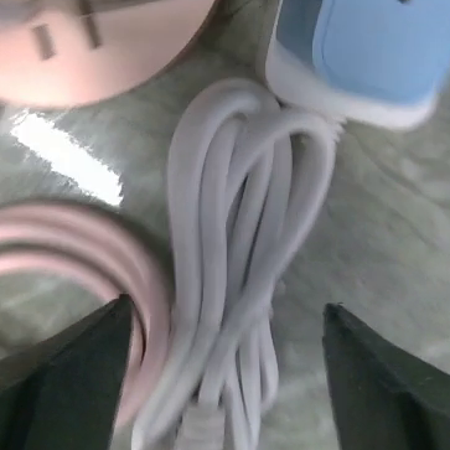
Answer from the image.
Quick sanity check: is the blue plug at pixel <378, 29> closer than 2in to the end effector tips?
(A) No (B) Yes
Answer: A
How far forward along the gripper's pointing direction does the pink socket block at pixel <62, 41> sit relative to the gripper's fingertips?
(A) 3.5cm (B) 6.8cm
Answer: A
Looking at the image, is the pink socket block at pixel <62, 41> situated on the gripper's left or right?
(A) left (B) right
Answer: A
